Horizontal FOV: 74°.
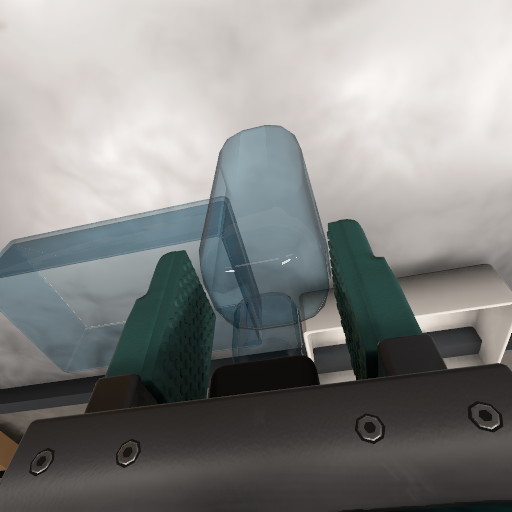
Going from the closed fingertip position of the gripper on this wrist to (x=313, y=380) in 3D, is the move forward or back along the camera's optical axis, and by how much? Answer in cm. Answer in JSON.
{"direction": "back", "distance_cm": 4.9}

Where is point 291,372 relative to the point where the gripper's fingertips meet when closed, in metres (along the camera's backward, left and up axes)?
(0.048, -0.005, -0.021)

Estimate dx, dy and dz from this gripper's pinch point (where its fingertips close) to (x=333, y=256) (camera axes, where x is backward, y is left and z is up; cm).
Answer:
(2.0, -2.2, 0.7)

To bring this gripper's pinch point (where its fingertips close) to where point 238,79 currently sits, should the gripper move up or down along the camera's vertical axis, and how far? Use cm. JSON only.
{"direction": "up", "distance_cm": 13.2}

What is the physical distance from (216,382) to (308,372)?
2.3 centimetres

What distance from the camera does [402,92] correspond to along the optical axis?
247mm

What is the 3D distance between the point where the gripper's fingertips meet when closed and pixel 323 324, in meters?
0.22

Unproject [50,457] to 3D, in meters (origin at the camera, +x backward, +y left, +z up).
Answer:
(-0.065, 0.039, -0.038)

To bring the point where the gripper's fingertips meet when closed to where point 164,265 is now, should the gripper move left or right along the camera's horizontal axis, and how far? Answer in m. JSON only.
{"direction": "left", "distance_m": 0.035}

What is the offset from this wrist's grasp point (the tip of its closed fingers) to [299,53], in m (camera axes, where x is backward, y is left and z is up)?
(-0.101, -0.026, 0.145)

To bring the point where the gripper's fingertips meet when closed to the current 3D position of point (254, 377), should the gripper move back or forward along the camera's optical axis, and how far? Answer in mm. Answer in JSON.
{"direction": "back", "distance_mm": 46}

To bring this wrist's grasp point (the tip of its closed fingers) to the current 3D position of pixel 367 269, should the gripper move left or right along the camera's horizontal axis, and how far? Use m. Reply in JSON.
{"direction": "right", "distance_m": 0.027}

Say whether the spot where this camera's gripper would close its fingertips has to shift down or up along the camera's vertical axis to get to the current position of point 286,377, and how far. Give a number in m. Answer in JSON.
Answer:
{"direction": "down", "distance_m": 0.022}

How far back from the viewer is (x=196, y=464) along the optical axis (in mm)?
58

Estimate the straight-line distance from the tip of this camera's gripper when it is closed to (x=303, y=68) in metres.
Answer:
0.18

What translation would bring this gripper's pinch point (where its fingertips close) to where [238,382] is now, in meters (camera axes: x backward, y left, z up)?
(0.046, 0.008, -0.024)

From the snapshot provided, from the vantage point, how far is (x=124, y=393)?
0.259 ft

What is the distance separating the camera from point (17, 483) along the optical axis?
6.3 cm
